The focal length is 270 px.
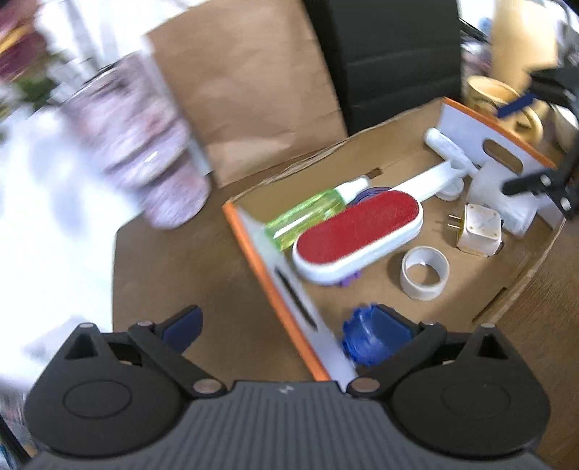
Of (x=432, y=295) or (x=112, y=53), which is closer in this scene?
(x=432, y=295)

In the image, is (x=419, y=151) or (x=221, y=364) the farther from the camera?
(x=419, y=151)

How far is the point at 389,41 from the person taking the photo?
0.281m

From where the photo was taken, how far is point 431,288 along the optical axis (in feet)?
0.626

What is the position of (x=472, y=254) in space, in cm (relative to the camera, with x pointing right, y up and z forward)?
(17.0, -1.3, 20.6)

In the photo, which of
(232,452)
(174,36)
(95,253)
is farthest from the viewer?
(95,253)

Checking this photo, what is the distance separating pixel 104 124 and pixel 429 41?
0.462 metres

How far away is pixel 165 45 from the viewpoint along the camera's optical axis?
250 millimetres

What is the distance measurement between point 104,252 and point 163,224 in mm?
266

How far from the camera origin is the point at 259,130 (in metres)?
0.356

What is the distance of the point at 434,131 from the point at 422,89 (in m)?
0.126

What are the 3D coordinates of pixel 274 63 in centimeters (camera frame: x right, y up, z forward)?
(-1.8, 23.1, 29.7)

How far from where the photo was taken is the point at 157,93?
287 mm

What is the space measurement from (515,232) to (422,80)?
0.288 metres

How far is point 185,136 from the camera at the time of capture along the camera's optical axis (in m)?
0.320

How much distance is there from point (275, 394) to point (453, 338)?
0.067 meters

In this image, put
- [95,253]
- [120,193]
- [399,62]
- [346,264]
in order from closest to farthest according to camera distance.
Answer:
1. [346,264]
2. [399,62]
3. [120,193]
4. [95,253]

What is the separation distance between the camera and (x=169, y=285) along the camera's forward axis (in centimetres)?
29.1

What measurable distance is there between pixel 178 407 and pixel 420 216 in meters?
0.204

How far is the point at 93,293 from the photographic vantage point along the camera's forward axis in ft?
1.802

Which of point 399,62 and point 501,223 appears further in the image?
point 399,62

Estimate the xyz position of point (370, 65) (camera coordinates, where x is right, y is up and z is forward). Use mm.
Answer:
(114, 243, 305)

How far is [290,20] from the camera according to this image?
0.263 meters
